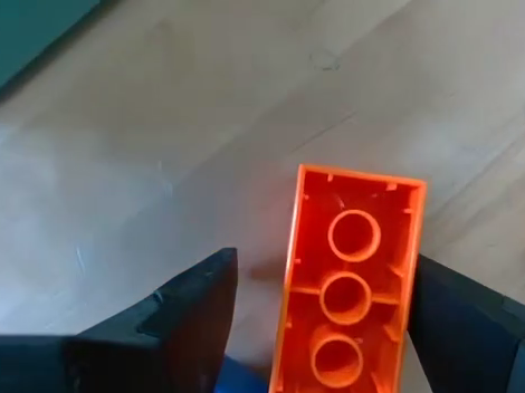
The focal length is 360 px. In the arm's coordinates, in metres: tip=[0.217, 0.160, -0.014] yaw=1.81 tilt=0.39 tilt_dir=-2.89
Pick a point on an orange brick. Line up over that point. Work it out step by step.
Orange brick: pixel (349, 290)
Where the gripper would land: (323, 267)
Gap right in the picture ≈ 0.005 m
Gap up in the picture ≈ -0.004 m
Picture right, in the arm's axes = (cos(yaw), sin(yaw)) = (cos(1.81), sin(1.81)) = (-0.237, 0.972)
Picture up, in the arm's axes = (-sin(yaw), cos(yaw)) = (-0.972, -0.237)
Move = gap right × picture right + gap up × picture up = 0.005 × (-0.237, 0.972) + (-0.004) × (-0.972, -0.237) = (0.003, 0.006) m
Goal = tip + move = (0.217, 0.160) + (0.003, 0.006) = (0.220, 0.166) m
Length of the move = √(0.003² + 0.006²) = 0.007 m
Lined up before moving (within 0.02 m)? 0.007 < 0.02, so yes
